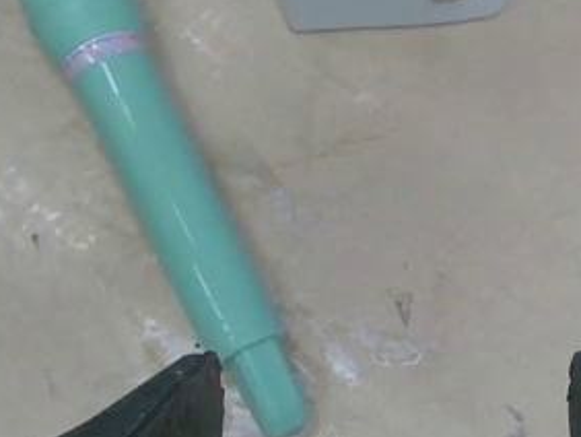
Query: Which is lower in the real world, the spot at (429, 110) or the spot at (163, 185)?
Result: The spot at (429, 110)
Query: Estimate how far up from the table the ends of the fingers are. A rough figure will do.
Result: 23 centimeters
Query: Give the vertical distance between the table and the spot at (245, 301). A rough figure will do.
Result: 3 centimeters
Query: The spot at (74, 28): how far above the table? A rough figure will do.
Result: 4 centimeters
